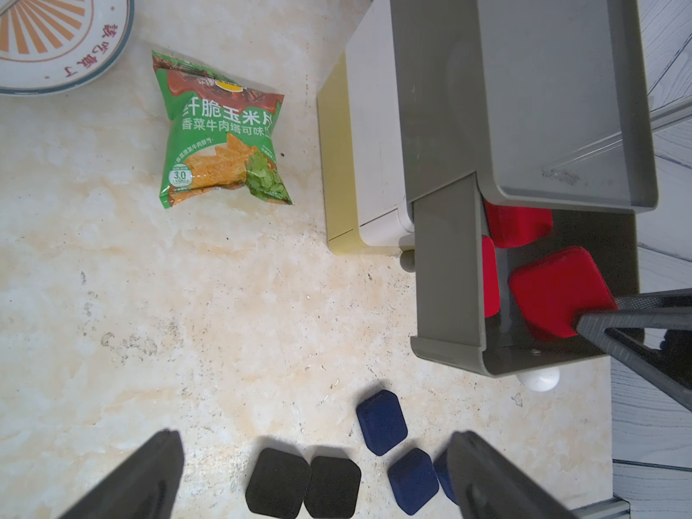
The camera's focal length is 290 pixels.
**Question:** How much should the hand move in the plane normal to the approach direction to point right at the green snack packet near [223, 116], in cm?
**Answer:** It's 7.6 centimetres left and 9.0 centimetres up in the gripper's frame.

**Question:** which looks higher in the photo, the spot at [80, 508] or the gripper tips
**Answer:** The gripper tips are higher in the photo.

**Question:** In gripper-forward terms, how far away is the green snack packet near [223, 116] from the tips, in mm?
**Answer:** 239 millimetres from the fingertips.

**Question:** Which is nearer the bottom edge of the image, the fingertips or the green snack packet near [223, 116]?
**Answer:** The fingertips are nearer the bottom of the image than the green snack packet near [223, 116].

